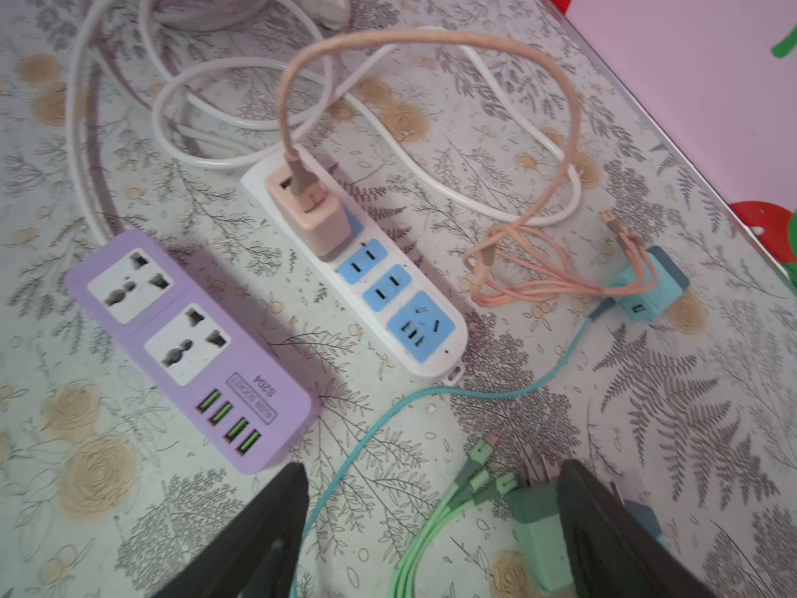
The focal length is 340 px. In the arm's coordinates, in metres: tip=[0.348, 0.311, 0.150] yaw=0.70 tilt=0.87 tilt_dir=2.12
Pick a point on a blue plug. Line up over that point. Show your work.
Blue plug: at (646, 306)
Spot straight below the gripper: (393, 457)
Offset right in the image: about 0.189 m
Offset up in the image: about 0.097 m
Image right, in the arm's axes = (cos(yaw), sin(yaw)) = (cos(0.70), sin(0.70)) = (0.765, 0.644)
Image up, in the arm's axes = (-sin(yaw), cos(yaw)) = (-0.644, 0.765)
Move = offset right * image right + offset up * image up = 0.189 * (0.765, 0.644) + 0.097 * (-0.644, 0.765) = (0.082, 0.196) m
New position = tip + move = (0.348, 0.311) + (0.082, 0.196) = (0.430, 0.507) m
Length of the move = sqrt(0.082^2 + 0.196^2) = 0.212 m
Lined up before moving (within 0.02 m)? 0.212 >= 0.02, so no
